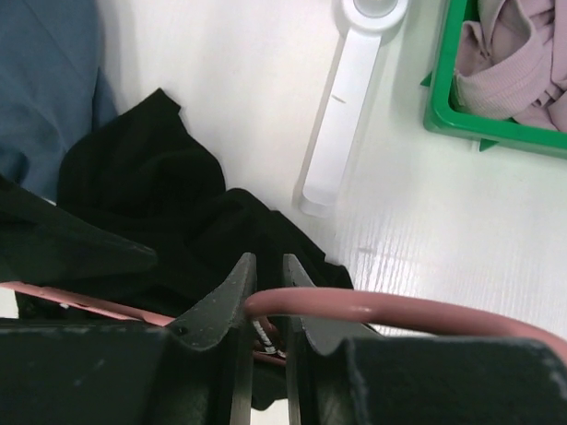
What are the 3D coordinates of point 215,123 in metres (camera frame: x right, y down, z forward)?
(-0.061, -0.079, 0.321)

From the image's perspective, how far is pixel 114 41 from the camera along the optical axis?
1.076 ft

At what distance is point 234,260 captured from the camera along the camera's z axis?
0.258 m

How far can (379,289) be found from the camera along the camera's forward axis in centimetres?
31.1

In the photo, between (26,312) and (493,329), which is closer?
(493,329)

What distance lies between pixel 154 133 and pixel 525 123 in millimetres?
315

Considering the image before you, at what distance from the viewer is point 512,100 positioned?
26.3 cm

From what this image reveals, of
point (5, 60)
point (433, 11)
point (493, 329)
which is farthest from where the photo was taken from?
point (433, 11)

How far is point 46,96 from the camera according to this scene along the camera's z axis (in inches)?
10.92

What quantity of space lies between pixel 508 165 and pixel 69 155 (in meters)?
0.365

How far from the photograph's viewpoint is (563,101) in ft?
0.965

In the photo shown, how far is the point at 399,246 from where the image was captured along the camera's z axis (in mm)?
311

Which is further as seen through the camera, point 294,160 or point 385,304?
point 294,160

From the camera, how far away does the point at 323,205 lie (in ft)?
0.934

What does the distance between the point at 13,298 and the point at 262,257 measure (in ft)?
0.782

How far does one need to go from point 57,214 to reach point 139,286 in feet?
0.364

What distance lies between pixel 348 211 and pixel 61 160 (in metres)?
0.244

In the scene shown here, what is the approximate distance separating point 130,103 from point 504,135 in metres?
0.307

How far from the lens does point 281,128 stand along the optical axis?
1.050 feet

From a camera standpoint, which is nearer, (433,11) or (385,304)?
(385,304)

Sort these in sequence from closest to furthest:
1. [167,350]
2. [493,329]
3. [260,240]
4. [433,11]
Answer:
[167,350] → [493,329] → [260,240] → [433,11]

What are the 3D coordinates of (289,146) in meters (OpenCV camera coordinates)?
(0.006, -0.058, 0.319)

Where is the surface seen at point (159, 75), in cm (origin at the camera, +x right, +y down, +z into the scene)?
(-11.2, -12.5, 32.5)
